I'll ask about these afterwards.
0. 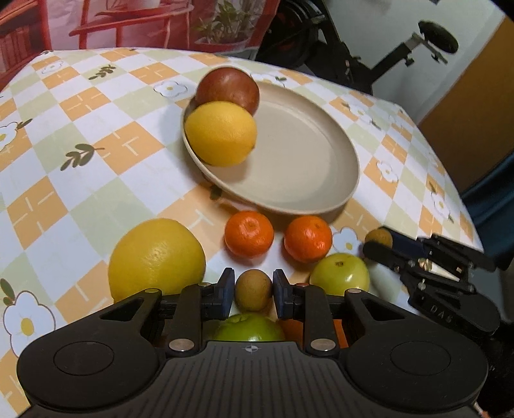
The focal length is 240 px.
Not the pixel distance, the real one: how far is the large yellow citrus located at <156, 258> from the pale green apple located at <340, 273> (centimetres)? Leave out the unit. 12.0
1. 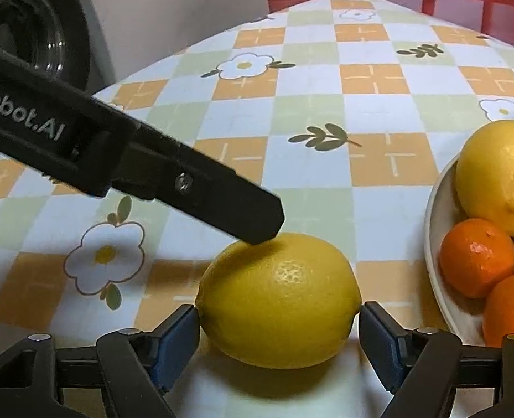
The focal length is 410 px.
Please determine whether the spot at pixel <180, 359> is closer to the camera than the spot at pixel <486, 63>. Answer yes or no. yes
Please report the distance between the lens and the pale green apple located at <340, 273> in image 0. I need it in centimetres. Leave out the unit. 15.7
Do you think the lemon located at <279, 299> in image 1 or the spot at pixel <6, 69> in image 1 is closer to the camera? spot at pixel <6, 69> in image 1
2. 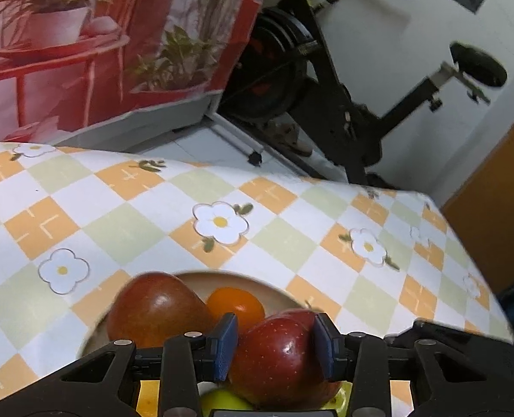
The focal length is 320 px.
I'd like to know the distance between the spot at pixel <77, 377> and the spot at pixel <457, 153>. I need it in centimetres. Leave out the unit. 143.1
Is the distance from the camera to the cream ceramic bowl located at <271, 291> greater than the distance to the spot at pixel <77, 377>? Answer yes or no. yes
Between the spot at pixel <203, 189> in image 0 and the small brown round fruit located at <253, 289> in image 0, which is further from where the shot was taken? spot at pixel <203, 189> in image 0
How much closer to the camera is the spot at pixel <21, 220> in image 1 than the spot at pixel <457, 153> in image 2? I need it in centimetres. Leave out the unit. 87.6
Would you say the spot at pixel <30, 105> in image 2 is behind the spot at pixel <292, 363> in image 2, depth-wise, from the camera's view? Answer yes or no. yes
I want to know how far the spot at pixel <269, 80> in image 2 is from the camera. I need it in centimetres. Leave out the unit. 117.9
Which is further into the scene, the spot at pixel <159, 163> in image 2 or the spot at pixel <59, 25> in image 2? spot at pixel <59, 25> in image 2
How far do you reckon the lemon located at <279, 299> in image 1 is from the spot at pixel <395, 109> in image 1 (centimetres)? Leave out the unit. 21.7
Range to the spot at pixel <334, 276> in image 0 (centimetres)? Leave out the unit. 15.7
